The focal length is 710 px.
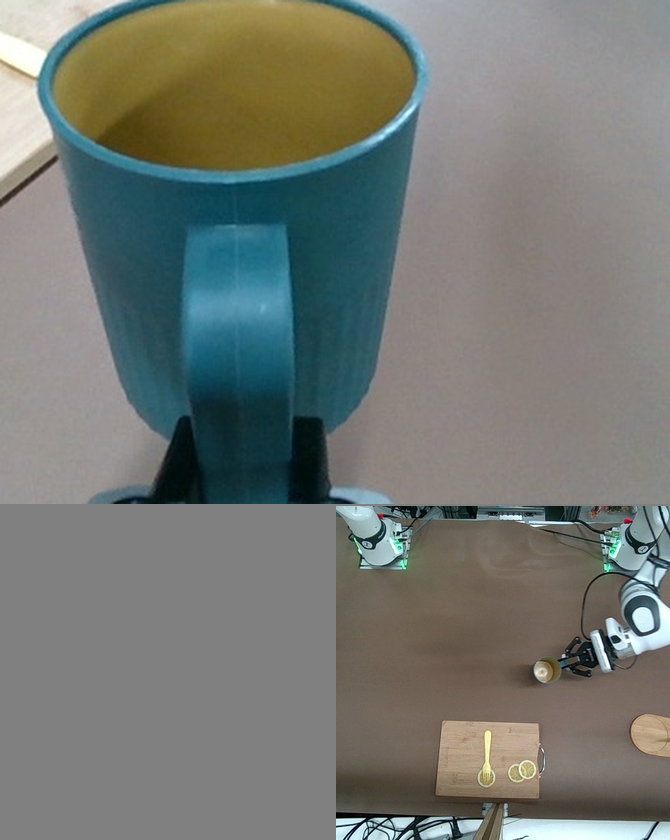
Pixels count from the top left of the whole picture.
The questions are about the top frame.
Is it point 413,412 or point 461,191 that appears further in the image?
point 461,191

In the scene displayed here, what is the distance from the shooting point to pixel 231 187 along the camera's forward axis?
114 millimetres

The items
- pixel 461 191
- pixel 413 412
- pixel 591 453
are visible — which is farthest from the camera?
pixel 461 191

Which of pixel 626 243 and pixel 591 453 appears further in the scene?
pixel 626 243

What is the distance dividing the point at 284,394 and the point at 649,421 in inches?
13.59

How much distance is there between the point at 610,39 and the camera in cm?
82.3

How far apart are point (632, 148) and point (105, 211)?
602mm

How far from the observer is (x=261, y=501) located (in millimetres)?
142

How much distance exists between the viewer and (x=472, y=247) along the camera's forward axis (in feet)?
1.506

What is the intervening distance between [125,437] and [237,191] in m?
0.207

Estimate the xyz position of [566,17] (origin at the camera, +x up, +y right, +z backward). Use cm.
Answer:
(27.6, 27.1, -83.0)

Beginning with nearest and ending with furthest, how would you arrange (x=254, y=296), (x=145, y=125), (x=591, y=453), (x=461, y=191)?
1. (x=254, y=296)
2. (x=145, y=125)
3. (x=591, y=453)
4. (x=461, y=191)

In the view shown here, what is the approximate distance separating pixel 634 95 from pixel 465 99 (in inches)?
9.42

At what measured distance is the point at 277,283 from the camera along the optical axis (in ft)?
0.375

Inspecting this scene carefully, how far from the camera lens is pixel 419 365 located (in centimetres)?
37.5

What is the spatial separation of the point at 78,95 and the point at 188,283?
0.200ft

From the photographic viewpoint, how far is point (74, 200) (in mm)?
136

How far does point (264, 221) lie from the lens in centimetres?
12.0

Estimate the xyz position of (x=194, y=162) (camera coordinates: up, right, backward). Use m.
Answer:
(0.024, -0.038, -0.190)

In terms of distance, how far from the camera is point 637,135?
661 mm

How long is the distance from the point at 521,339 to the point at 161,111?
11.58 inches

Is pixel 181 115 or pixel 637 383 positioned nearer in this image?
pixel 181 115

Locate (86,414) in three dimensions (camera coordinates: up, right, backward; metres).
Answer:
(-0.066, -0.101, -0.291)
